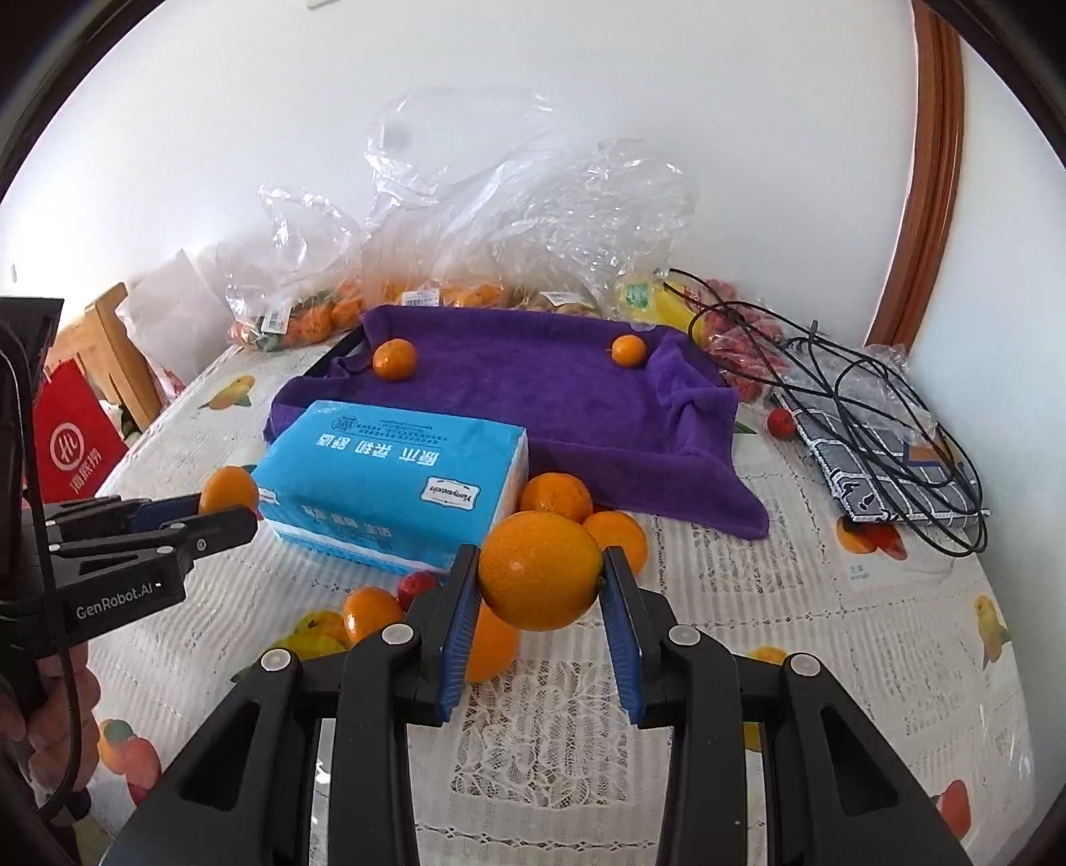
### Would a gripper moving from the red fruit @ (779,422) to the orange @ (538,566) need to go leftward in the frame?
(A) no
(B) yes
(B) yes

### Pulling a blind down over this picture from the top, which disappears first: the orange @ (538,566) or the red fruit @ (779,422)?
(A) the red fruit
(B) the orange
(A) the red fruit

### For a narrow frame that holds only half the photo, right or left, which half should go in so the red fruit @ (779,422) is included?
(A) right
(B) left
(A) right

